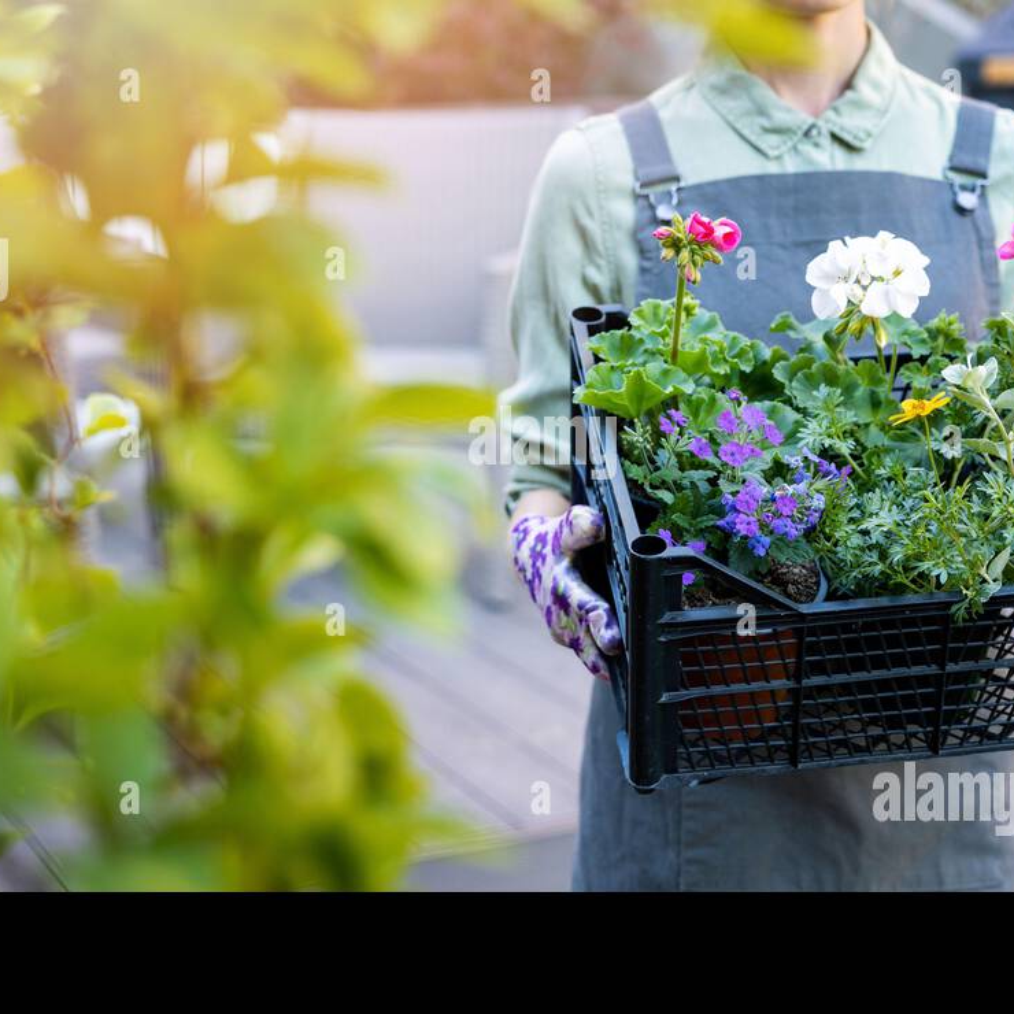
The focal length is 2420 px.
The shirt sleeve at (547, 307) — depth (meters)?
2.14 m
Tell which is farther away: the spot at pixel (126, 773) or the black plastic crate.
the black plastic crate
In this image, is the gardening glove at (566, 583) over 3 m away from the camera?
no
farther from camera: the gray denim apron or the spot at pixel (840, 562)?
the gray denim apron
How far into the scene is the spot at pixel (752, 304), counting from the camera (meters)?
2.13 m
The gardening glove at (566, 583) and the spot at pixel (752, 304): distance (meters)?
0.38 m
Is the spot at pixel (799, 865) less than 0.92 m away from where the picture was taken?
no
